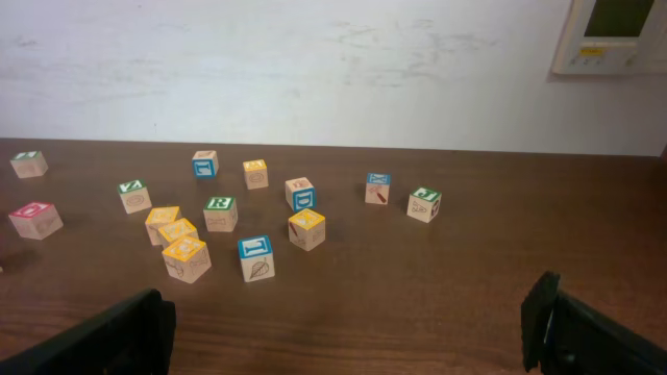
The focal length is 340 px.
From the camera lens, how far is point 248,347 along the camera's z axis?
0.270m

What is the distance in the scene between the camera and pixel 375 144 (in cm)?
62.3

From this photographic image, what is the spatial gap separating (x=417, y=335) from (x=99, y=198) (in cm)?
44.4

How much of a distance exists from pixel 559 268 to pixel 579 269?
0.069 feet

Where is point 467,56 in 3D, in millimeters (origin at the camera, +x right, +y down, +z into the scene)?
(218, -207, 536)

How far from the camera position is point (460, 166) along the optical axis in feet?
1.831

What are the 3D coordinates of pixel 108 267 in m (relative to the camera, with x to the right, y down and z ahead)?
(-0.229, 0.084, 0.347)

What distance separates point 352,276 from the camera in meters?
0.339

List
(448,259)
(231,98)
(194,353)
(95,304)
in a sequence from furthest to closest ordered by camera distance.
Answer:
1. (231,98)
2. (448,259)
3. (95,304)
4. (194,353)

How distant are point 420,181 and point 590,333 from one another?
450 mm

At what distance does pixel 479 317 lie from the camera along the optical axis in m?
0.297

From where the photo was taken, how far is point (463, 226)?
16.25 inches

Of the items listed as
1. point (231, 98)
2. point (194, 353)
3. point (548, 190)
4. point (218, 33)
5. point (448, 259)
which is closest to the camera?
point (194, 353)

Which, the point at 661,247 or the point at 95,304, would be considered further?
the point at 661,247

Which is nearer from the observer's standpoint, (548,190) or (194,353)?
(194,353)

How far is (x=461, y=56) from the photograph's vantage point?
21.13 inches

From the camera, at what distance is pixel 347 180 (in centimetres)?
51.2

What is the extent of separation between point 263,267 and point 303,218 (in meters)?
0.071

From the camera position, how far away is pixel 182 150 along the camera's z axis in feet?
1.985

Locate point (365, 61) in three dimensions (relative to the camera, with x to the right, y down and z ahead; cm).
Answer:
(5.6, -20.2, 54.9)

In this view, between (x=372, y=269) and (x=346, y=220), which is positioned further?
(x=346, y=220)

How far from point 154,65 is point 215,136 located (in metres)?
0.153

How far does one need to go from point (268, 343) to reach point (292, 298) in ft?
0.162
